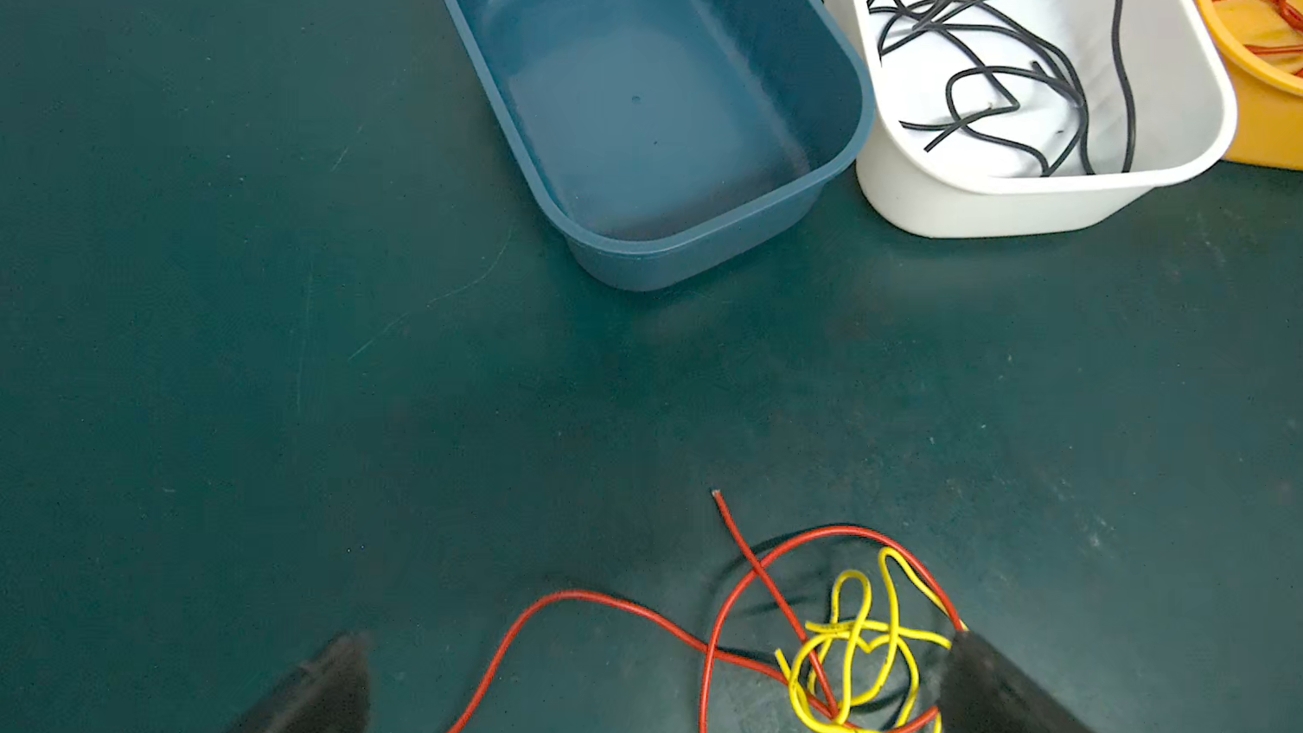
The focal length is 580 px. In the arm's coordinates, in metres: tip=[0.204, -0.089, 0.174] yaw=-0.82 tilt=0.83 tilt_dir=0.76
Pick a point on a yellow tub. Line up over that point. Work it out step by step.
Yellow tub: pixel (1279, 135)
Where the gripper would land: (647, 615)
Offset right in the picture ≈ 0.325 m
Offset up in the picture ≈ 0.209 m
Picture right, in the arm's axes = (cos(yaw), sin(yaw)) = (cos(-0.82), sin(-0.82)) = (0.682, -0.731)
Picture up, in the arm's axes = (-sin(yaw), cos(yaw)) = (0.731, 0.682)
Move = offset right × picture right + offset up × picture up = 0.325 × (0.682, -0.731) + 0.209 × (0.731, 0.682) = (0.374, -0.095) m
Target = tip + move = (0.204, -0.089) + (0.374, -0.095) = (0.578, -0.184) m
Length of the move = √(0.374² + (-0.095)²) = 0.386 m
Lined up before moving (within 0.02 m)? 0.386 ≥ 0.02, so no
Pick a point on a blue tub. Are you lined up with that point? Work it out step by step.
Blue tub: pixel (668, 66)
Where the gripper would land: (647, 615)
Offset right in the picture ≈ 0.015 m
Offset up in the picture ≈ 0.283 m
Picture right, in the arm's axes = (cos(yaw), sin(yaw)) = (cos(-0.82), sin(-0.82)) = (0.682, -0.731)
Picture up, in the arm's axes = (-sin(yaw), cos(yaw)) = (0.731, 0.682)
Move = offset right × picture right + offset up × picture up = 0.015 × (0.682, -0.731) + 0.283 × (0.731, 0.682) = (0.217, 0.182) m
Target = tip + move = (0.204, -0.089) + (0.217, 0.182) = (0.421, 0.093) m
Length of the move = √(0.217² + 0.182²) = 0.283 m
Lined up (within 0.02 m)? 0.283 ≥ 0.02, so no
